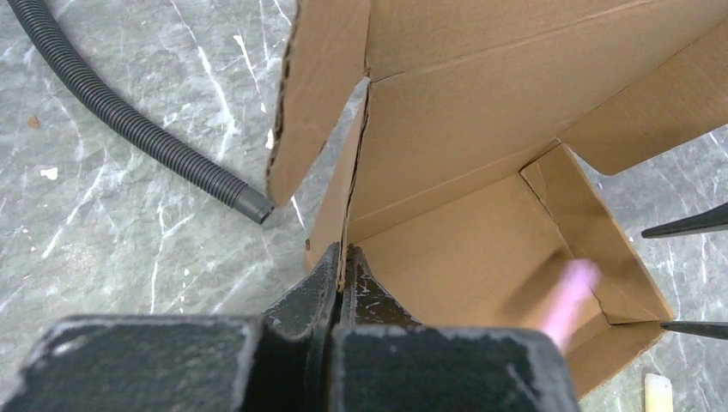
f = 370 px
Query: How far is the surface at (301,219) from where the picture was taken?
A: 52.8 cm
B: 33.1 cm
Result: B: 33.1 cm
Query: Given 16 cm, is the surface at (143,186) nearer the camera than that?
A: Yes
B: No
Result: B: No
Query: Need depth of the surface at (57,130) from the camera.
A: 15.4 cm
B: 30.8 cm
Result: B: 30.8 cm
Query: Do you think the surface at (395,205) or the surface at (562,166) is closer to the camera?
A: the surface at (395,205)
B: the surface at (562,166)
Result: A: the surface at (395,205)
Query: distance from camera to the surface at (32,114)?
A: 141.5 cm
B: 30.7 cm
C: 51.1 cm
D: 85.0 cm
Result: B: 30.7 cm
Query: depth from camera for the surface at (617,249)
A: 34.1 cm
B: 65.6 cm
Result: A: 34.1 cm
